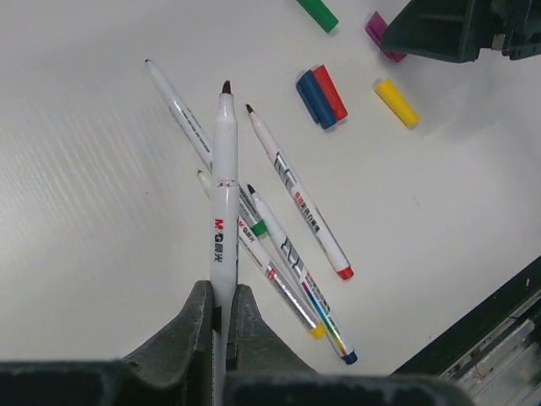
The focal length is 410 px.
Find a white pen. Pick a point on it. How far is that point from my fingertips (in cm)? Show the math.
Where the fingertips would meet: pixel (247, 297), depth ~ 14.9 cm
White pen: pixel (313, 219), depth ~ 27.3 cm
Ahead = object depth - fingertip depth = 27.3 - 14.9 = 12.4 cm
Right of the fingertips ~ 4.5 cm
Down from the fingertips ~ -3.6 cm
Distance = sqrt(ahead**2 + right**2 + down**2) = sqrt(12.4**2 + 4.5**2 + (-3.6)**2) = 13.7 cm
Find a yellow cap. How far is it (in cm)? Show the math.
Location: (385, 90)
Opposite edges: (379, 83), (416, 123)
Size in pixels = sqrt((416 - 379)**2 + (123 - 83)**2) = 54 px
Actual size ~ 4.2 cm
Depth = focal length * actual size / size in pixels = 410 * 4.2 / 54 = 31.9 cm
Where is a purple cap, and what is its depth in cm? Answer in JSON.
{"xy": [376, 25], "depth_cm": 31.5}
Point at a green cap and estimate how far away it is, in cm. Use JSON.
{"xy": [323, 13], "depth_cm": 29.9}
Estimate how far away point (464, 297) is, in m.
0.319
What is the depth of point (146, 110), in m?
0.251
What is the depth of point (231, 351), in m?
0.088
